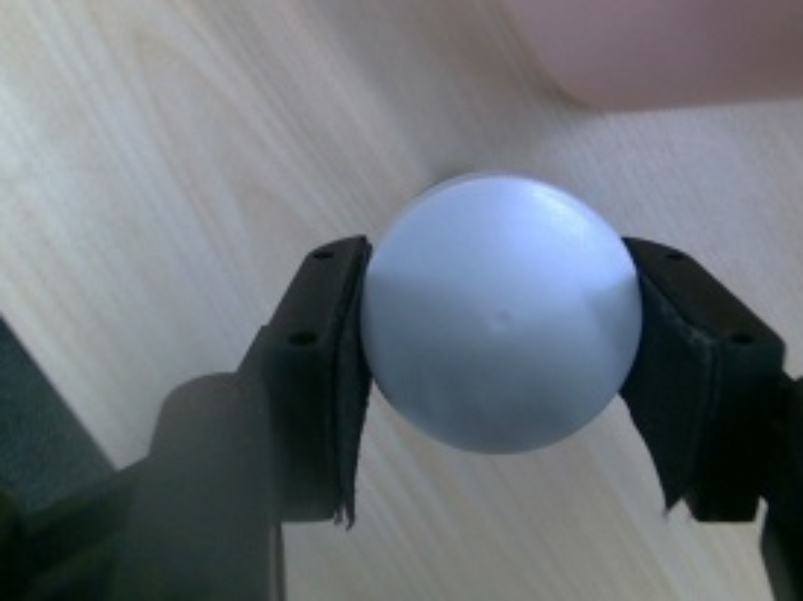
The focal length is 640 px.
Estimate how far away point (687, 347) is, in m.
0.075
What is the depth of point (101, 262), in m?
0.158
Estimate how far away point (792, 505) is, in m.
0.067
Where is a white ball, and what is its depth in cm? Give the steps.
Position in the image: (502, 315)
Edges: (361, 315), (640, 315)
Size in the image = 640 − 361 = 279 px
True size ≈ 3.8 cm
Distance from the camera = focal length × true size / size in the image = 640 × 3.8 / 279 = 8.7 cm
